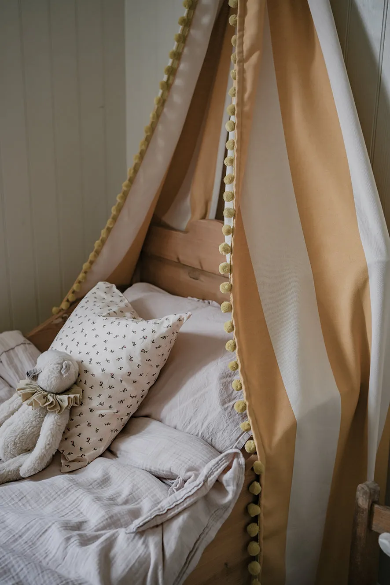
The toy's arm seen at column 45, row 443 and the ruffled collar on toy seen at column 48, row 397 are 0.09 m apart.
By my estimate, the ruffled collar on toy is 1.60 m from the camera.
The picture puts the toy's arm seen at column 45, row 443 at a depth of 1.57 m.
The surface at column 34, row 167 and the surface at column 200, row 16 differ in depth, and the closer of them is the surface at column 200, row 16.
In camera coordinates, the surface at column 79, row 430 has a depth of 1.60 m.
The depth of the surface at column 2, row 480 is 1.54 m.
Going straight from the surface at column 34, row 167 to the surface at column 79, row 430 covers 0.82 m.
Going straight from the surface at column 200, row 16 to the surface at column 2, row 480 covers 1.01 m.
